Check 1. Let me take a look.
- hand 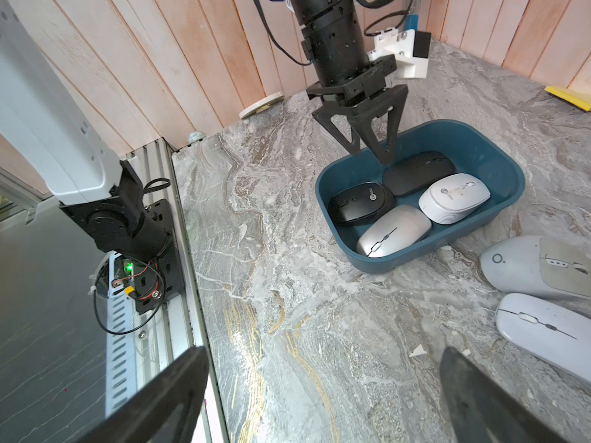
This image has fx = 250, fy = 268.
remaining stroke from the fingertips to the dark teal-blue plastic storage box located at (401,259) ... 0.187 meters
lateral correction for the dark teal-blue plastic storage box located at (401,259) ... right
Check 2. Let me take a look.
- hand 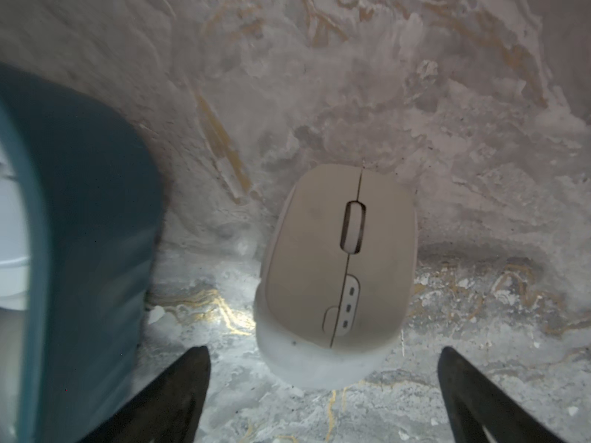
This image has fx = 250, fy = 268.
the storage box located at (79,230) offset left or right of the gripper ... left 0.073 meters
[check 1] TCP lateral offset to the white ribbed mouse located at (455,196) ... right 0.176 meters
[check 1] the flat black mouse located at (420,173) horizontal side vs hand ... right
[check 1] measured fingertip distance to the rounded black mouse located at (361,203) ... 0.285 meters
